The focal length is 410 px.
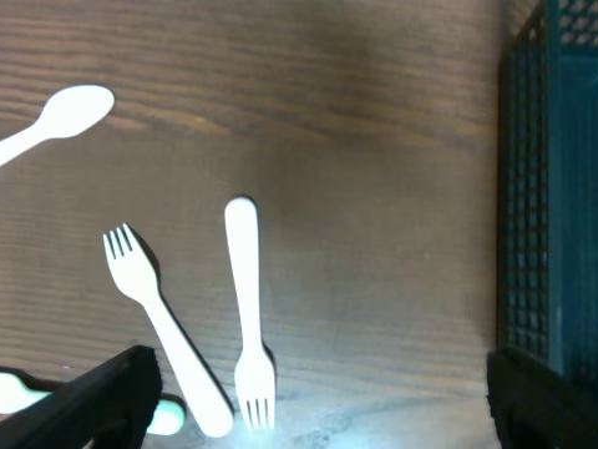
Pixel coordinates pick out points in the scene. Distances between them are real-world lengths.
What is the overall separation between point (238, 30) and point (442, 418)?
0.321m

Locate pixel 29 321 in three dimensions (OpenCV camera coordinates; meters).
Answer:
(-0.186, 0.067, 0.286)

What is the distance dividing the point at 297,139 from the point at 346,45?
83 millimetres

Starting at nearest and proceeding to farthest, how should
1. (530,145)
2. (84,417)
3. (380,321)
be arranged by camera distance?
(84,417) → (530,145) → (380,321)

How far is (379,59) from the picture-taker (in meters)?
0.307

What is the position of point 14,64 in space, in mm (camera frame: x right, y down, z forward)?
(-210, -119, 306)

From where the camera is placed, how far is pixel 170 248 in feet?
0.956

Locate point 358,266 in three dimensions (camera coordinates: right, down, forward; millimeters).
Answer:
(43, 30, 290)

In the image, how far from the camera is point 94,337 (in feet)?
0.935

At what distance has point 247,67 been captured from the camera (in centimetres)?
30.6

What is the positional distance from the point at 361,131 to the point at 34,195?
24.1 cm

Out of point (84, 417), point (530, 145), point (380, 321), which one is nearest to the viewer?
point (84, 417)

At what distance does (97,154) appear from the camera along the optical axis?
29.9cm

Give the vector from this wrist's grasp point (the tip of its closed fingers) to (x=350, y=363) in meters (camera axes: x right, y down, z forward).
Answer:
(0.033, 0.064, 0.187)

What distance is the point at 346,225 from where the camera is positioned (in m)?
0.293

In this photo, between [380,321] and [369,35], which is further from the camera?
[369,35]

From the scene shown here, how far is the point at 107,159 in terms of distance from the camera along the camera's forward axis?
0.979ft

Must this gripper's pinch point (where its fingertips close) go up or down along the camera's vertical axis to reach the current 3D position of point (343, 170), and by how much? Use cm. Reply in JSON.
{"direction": "up", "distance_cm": 7.4}

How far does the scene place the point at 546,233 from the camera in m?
0.220

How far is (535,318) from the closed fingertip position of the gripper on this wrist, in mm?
191

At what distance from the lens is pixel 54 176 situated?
297 mm

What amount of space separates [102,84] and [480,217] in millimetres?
297

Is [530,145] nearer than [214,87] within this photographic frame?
Yes

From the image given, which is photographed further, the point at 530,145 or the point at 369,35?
the point at 369,35

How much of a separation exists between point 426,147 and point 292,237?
12.1 centimetres

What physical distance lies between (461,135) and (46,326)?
32.8cm

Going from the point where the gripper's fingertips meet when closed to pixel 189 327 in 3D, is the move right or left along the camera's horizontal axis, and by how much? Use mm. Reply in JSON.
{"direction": "left", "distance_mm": 79}
